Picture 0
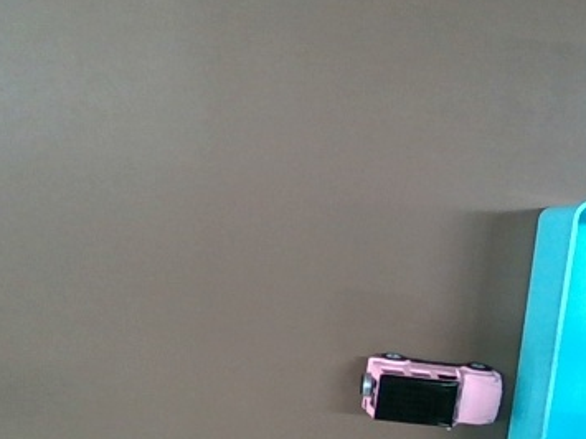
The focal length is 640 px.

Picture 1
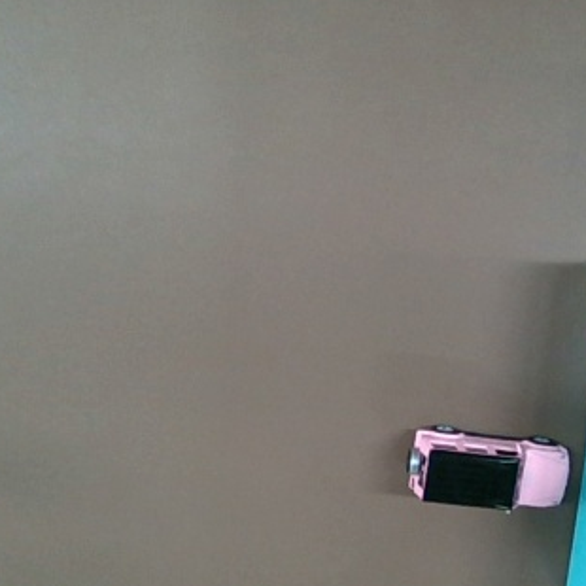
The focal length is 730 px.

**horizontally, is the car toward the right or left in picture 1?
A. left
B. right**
B. right

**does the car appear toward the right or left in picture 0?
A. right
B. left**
A. right

